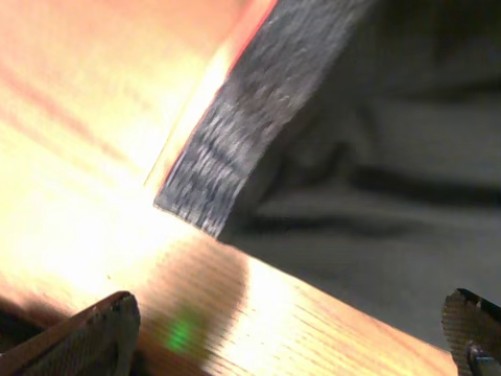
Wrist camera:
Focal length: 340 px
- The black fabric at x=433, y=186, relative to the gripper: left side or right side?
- right
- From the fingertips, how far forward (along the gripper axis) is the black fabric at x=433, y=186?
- about 101 mm
